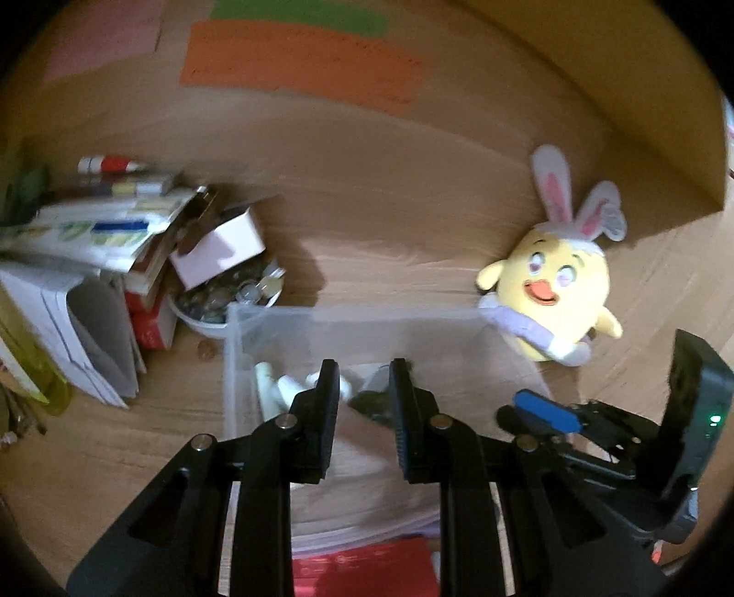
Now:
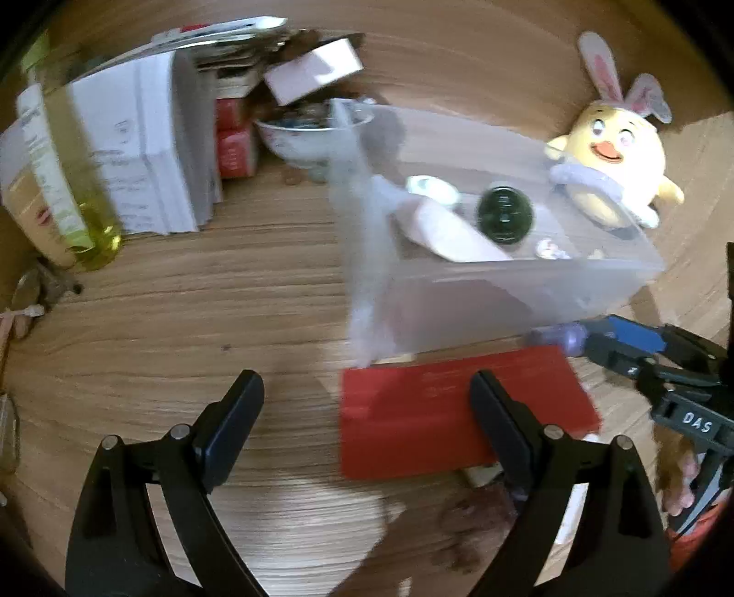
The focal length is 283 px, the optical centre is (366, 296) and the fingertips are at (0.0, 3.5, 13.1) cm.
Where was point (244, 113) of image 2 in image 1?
[156, 294]
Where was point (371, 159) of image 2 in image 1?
[257, 351]
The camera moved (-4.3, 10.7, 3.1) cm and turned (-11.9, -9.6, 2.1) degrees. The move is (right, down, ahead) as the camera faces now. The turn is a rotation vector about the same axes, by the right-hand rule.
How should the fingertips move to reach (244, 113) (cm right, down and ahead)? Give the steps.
Match in image 1: (156, 294)
Lens distortion: too large to triangulate
Depth ≈ 17.1 cm
Right of the camera ≈ -9.5 cm
Down from the camera ≈ -14.2 cm
Offset = (right, down, depth) - fingertips = (-9.5, -14.2, 17.1) - (0.0, 3.5, 13.1) = (-9.5, -17.7, 4.0) cm
Between the fingers? no
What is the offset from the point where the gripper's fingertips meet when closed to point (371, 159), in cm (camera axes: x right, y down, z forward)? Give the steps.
Match in image 1: (257, 351)
Lens distortion: too large to triangulate
Depth ≈ 20.8 cm
Right of the camera ≈ 0.4 cm
Down from the camera ≈ -11.0 cm
Offset = (right, down, depth) - fingertips = (0.4, -11.0, 20.8) - (0.0, 3.5, 13.1) = (0.4, -14.5, 7.7) cm
Between the fingers? no
